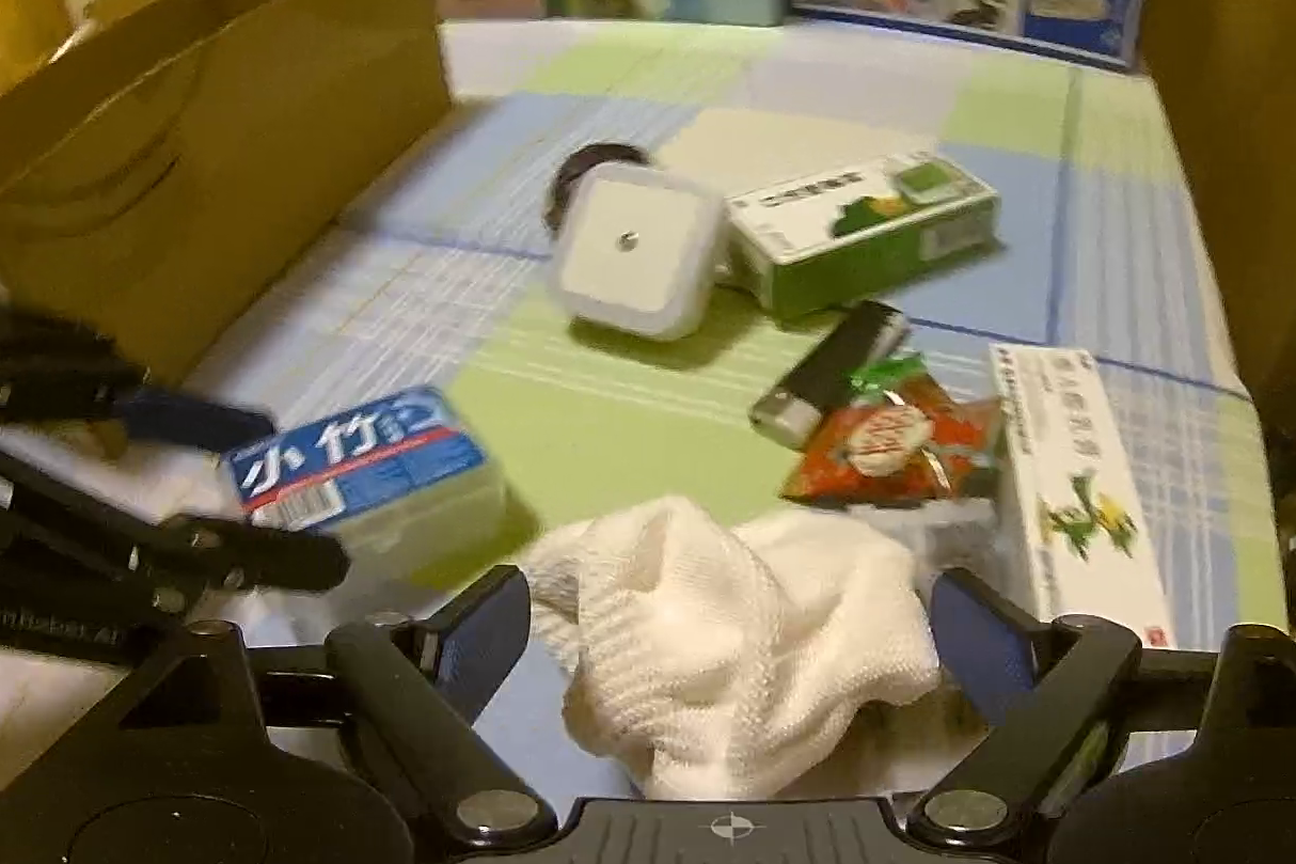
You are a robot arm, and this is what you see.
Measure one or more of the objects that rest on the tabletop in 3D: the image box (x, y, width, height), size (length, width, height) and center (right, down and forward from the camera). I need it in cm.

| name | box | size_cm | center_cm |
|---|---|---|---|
| red snack packet | [781, 354, 220, 153] | [6.0, 5.9, 3.3] | [8.2, 0.0, 24.8] |

